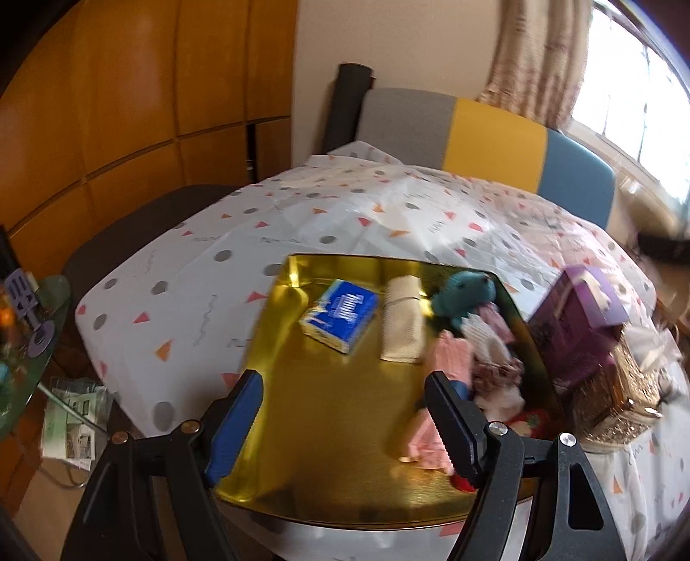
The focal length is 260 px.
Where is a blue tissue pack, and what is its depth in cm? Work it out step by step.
Position in the image: (339, 315)
Edge pixels: (321, 343), (357, 285)
Apparent span = sqrt((357 - 321)**2 + (343 - 285)**2) = 68 px
True span ~ 7.6 cm
Depth = focal length * true span / apparent span = 260 * 7.6 / 68 = 29.1 cm
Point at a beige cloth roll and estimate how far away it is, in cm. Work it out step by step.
Position in the image: (403, 324)
Edge pixels: (383, 317), (423, 319)
Apparent span = sqrt((423 - 383)**2 + (319 - 317)**2) = 40 px
True span ~ 4.3 cm
Depth = focal length * true span / apparent span = 260 * 4.3 / 40 = 27.9 cm
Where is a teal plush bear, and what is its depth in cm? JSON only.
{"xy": [464, 294], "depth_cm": 27.4}
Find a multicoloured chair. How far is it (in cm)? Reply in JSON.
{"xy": [487, 134], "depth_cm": 72.8}
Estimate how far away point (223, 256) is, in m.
0.399
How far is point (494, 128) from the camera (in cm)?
70.7
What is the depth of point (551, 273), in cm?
42.3
